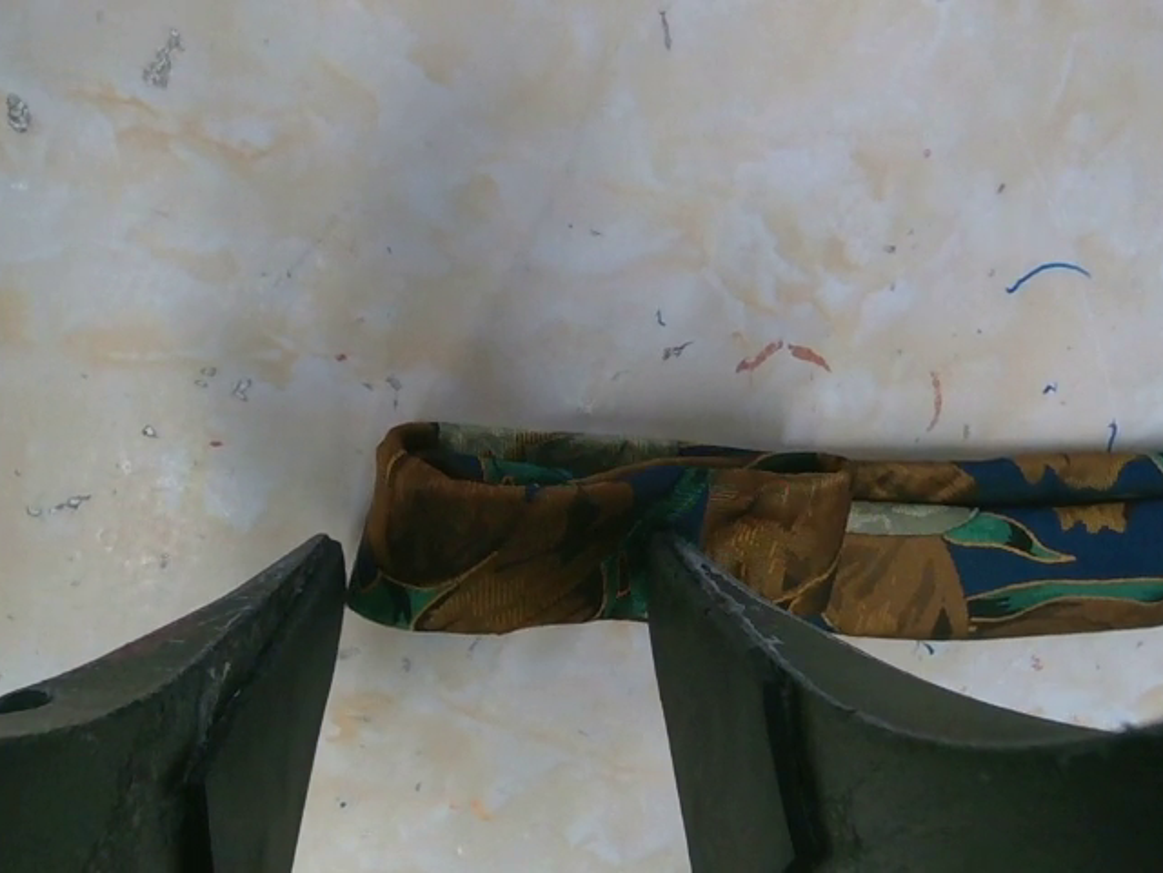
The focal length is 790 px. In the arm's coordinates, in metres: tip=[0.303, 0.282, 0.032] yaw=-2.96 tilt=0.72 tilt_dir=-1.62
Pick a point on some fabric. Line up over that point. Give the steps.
Fabric: pixel (1031, 544)
Where the gripper would land: (493, 549)
Error right in the picture ≈ 0.124 m
Error up in the picture ≈ -0.006 m
Picture right, in the arm's axes = (cos(yaw), sin(yaw)) = (cos(-2.96), sin(-2.96)) = (-0.984, -0.181)
Picture up, in the arm's axes = (-sin(yaw), cos(yaw)) = (0.181, -0.984)
Move = error right · picture right + error up · picture up = 0.124 · (-0.984, -0.181) + (-0.006) · (0.181, -0.984) = (-0.123, -0.017) m
New position = tip + move = (0.303, 0.282) + (-0.123, -0.017) = (0.180, 0.265) m
Length of the move = √((-0.123)² + (-0.017)²) = 0.124 m
Lined up before moving (within 0.02 m)? 0.124 ≥ 0.02, so no
